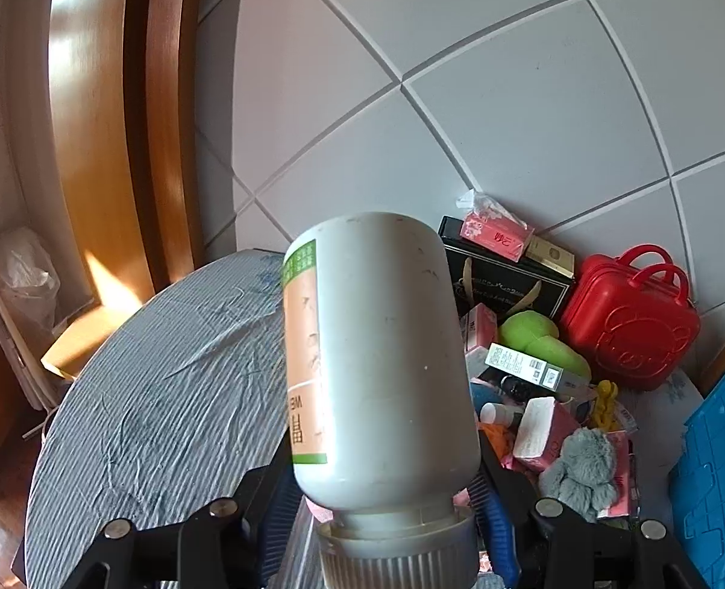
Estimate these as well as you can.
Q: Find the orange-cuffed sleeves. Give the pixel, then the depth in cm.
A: I can't find the orange-cuffed sleeves in this picture.
Q: Find the round table and give the pixel.
A: (155, 393)
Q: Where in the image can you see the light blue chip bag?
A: This image doesn't seem to have a light blue chip bag in it.
Q: The black gift box at (510, 278) is how far from the spot at (316, 348) (cm)?
A: around 63.2 centimetres
Q: what is distance of the spot at (278, 267) to the camera
[cm]
A: around 84.7 centimetres
Q: red mini suitcase visible? Answer yes or no.
A: yes
